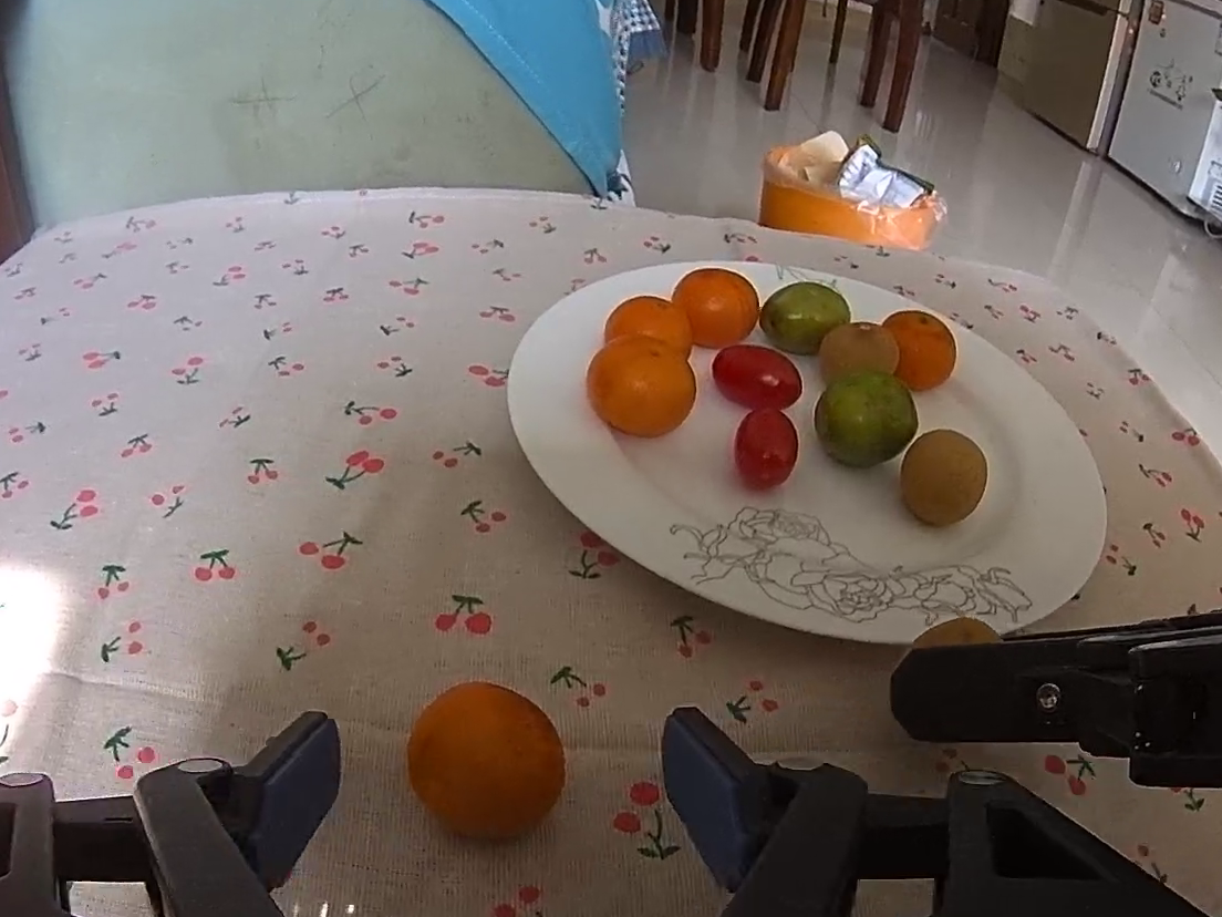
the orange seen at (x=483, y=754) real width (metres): 0.031
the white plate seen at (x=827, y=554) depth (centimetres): 21.7
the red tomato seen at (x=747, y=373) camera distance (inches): 10.2
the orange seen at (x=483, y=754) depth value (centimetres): 15.3
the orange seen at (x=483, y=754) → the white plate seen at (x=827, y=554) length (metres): 0.119
